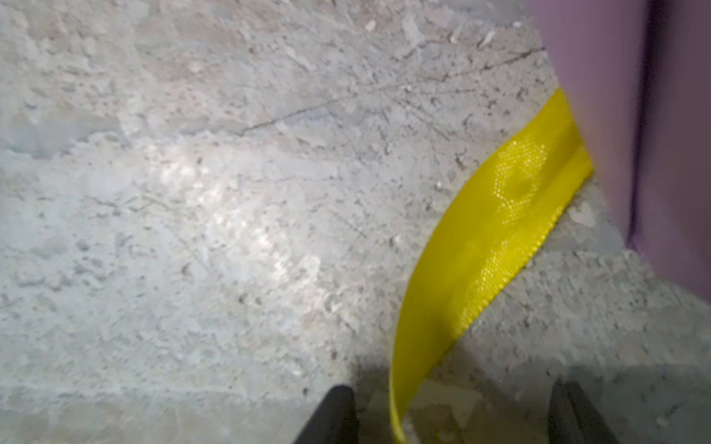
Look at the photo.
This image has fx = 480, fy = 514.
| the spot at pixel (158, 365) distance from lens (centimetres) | 11.4 |
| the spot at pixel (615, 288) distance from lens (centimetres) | 9.2 |
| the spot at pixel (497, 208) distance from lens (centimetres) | 9.3 |
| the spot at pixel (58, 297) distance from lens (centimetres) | 11.7 |
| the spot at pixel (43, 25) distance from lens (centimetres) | 11.1 |
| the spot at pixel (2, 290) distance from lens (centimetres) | 12.0 |
